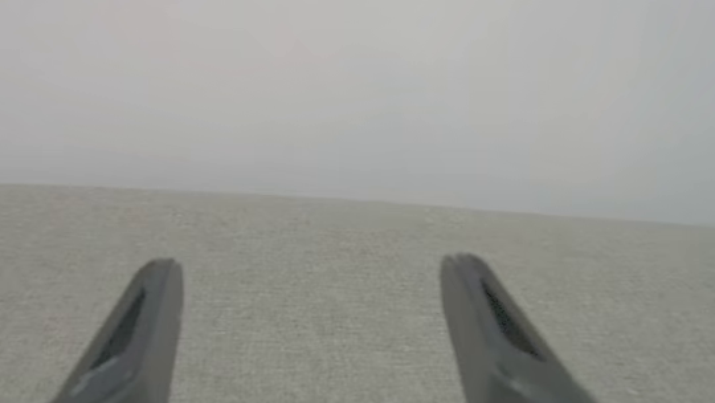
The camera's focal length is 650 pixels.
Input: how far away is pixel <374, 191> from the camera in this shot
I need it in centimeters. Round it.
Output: I'd estimate 60 centimeters.
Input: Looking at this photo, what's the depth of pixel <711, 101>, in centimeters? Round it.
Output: 62 centimeters from the camera.
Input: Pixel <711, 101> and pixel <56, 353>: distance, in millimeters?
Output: ~593 millimeters
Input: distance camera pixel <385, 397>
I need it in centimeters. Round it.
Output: Somewhere near 27 centimeters.
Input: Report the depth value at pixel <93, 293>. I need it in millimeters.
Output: It's roughly 317 millimeters from the lens.
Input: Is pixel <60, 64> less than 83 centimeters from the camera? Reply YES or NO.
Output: YES.
